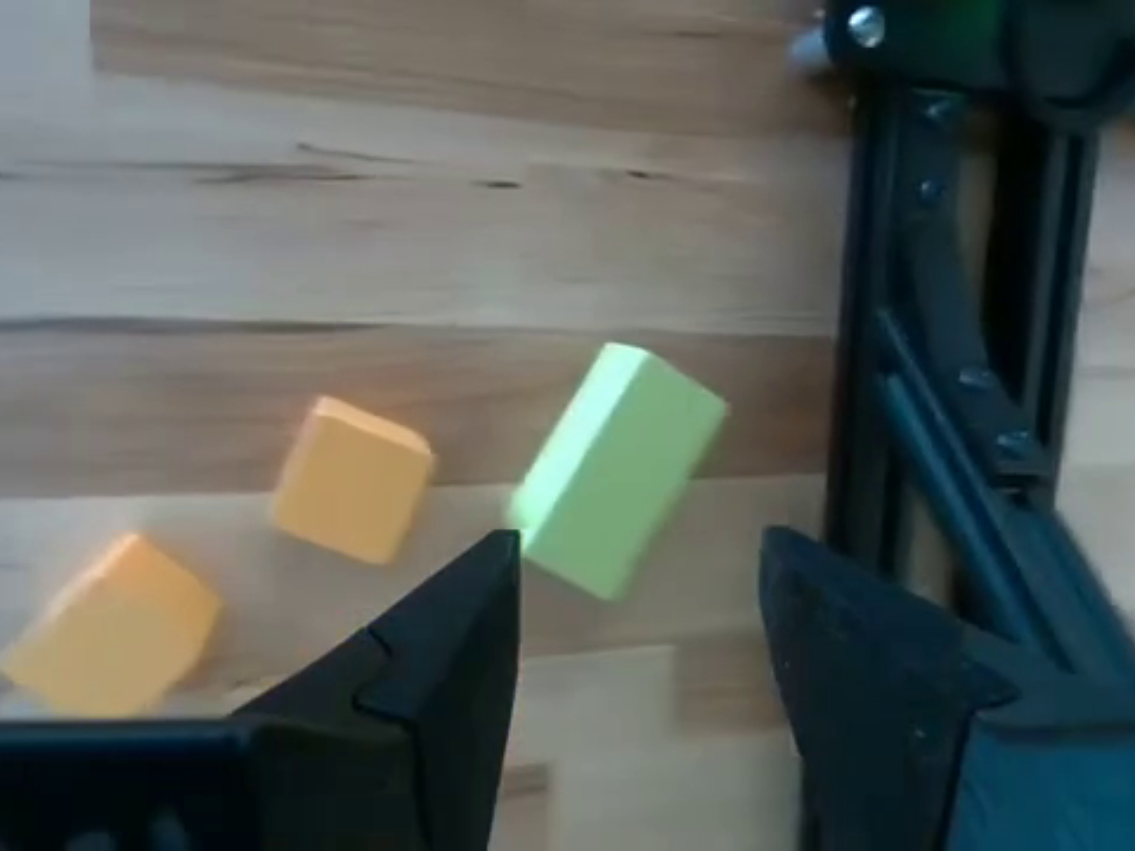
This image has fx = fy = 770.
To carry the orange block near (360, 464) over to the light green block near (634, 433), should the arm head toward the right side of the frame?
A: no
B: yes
B
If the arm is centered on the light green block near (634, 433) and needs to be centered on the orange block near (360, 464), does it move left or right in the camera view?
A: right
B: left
B
